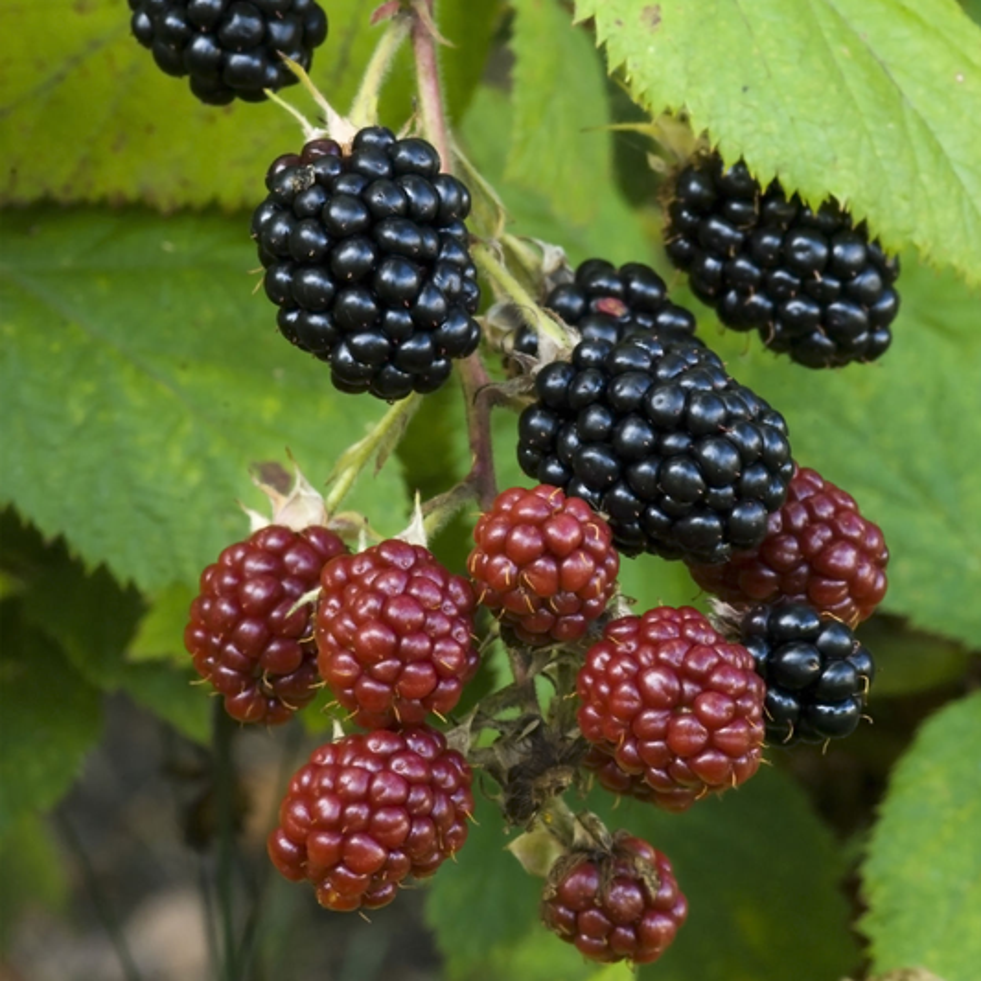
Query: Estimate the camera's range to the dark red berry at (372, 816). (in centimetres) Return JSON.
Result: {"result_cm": 16.3}
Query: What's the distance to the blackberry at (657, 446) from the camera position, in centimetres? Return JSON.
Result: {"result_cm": 17.0}
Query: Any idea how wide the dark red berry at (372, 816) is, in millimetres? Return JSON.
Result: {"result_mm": 18}
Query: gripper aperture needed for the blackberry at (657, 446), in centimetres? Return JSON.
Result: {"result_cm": 1.8}
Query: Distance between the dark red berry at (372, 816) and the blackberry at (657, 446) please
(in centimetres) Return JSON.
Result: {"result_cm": 4.1}
